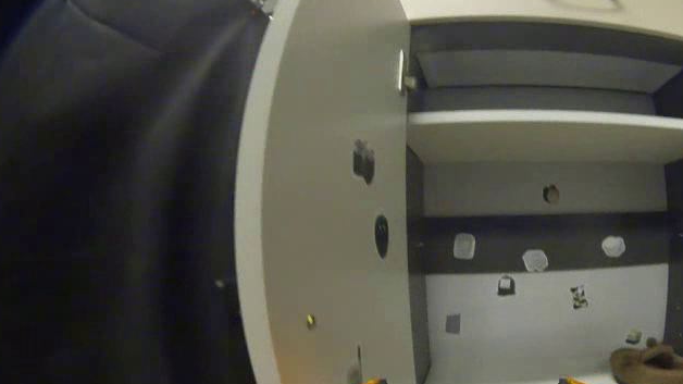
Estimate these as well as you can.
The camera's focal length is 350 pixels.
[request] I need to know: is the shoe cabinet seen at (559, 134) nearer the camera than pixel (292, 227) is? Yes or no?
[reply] No.
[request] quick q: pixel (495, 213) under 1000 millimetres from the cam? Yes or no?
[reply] Yes.
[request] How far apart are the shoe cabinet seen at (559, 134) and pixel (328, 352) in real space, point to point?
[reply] About 412 millimetres.
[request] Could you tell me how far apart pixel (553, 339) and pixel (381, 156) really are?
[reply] About 575 millimetres.
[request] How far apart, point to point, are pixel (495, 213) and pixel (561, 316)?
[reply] About 277 millimetres.
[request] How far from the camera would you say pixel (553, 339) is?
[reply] About 543 millimetres.
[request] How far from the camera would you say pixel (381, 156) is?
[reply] About 324 millimetres.
